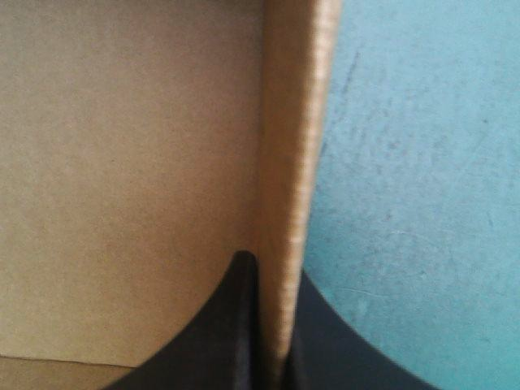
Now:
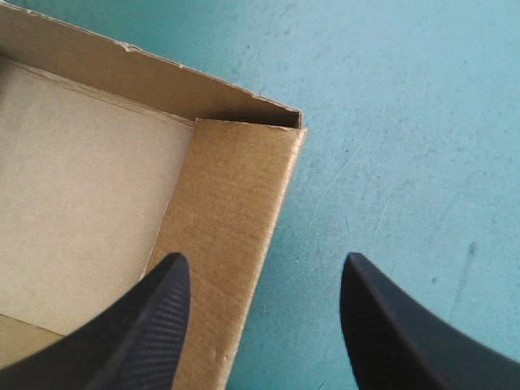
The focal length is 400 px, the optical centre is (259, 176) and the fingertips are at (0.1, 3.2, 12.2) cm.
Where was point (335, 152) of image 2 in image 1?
[468, 124]
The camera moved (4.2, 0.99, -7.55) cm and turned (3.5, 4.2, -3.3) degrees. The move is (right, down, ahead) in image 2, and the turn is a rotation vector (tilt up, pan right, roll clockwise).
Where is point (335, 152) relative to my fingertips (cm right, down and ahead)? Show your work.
Same point in image 1: (468, 124)
Lens distortion: small
Without the rotation = (468, 124) rotated by (-3.5, -4.2, 3.3) degrees = (433, 161)
Parallax in x = 433 - 335 = 98 px
Pixels from centre = 433 - 259 = 174 px
Depth = (focal length × move right - pixels from centre × move ahead) / parallax = (400 × 4.2 - 174 × (-7.55)) / 98 = (1680 - (-1313.7)) / 98 = 2993.7 / 98 = 30.5 cm
Right of the camera = (x - centre x) × depth / focal length = (335 - 259) × 30.5 / 400 = 5.8 cm
Down from the camera = (y - centre y) × depth / focal length = (152 - 176) × 30.5 / 400 = -1.8 cm
Offset = (right, down, depth) - fingertips = (5.8, -1.8, 30.5) - (0.1, 3.2, 12.2) = (5.7, -5.0, 18.3) cm
Between the fingers? no
